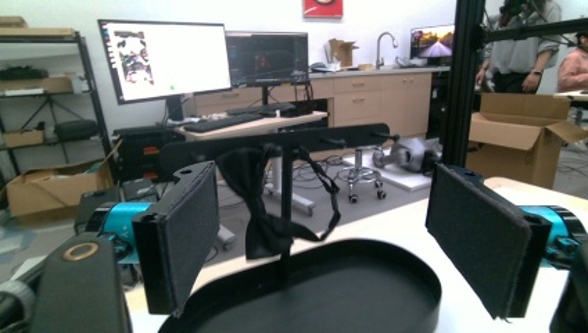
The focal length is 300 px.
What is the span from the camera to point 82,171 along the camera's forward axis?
7.284 feet

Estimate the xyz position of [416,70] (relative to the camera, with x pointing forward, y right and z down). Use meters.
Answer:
(3.267, 1.334, -1.051)

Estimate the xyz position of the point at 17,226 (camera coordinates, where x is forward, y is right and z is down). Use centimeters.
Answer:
(192.2, -178.0, 38.7)

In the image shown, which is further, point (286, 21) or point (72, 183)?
point (286, 21)

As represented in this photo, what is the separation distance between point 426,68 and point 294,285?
351.8 cm

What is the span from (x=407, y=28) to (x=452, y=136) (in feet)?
9.157

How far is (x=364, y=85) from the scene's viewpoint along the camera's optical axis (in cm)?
303.8

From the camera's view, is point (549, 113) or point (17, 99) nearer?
point (549, 113)

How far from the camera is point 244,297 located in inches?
13.79

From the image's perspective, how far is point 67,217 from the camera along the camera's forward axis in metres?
2.009

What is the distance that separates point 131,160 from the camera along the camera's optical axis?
2.469 meters

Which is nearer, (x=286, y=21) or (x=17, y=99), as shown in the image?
(x=17, y=99)

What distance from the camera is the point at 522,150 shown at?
1739mm

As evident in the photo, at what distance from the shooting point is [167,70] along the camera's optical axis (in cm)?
149.5

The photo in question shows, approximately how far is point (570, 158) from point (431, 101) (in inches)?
55.24

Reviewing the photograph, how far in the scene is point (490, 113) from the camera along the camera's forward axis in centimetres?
209.5

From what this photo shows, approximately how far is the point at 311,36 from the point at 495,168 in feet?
7.269
